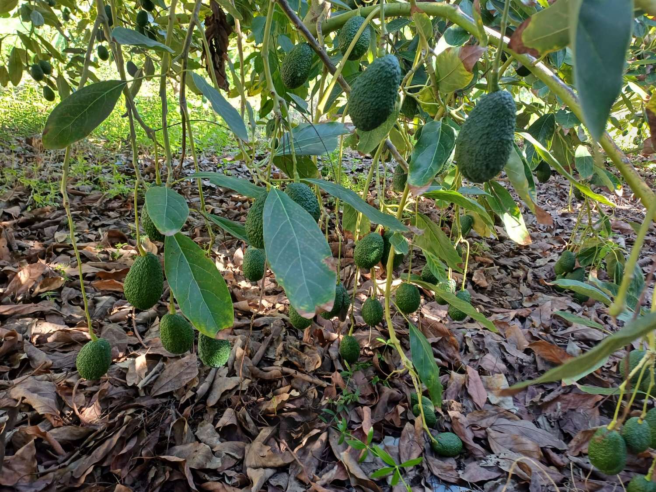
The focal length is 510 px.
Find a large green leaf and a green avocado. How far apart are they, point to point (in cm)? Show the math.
Large green leaf: at (298, 254), depth ≈ 56.5 cm
Green avocado: at (486, 137), depth ≈ 55.0 cm
Gap in the image plane ≈ 24.1 cm
Depth gap = 56.5 - 55.0 = 1.5 cm
Distance = sqrt(gap in the image plane^2 + depth gap^2) = sqrt(24.1^2 + 1.5^2) = 24.1 cm
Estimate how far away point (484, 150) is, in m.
0.551
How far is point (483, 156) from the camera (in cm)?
55.2
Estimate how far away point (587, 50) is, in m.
0.361
